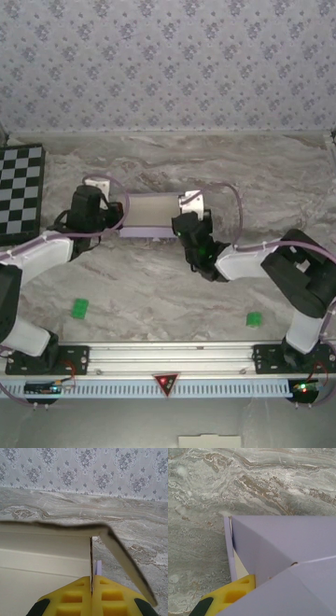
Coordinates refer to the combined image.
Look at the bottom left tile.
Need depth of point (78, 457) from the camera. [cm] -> About 40.3 centimetres.
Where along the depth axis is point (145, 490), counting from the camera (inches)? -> About 17.3 inches.
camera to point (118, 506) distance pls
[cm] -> About 39.0 centimetres.
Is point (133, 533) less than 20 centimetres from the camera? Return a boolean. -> False
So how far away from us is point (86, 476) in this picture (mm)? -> About 438 millimetres.
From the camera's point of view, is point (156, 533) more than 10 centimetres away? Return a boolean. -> True
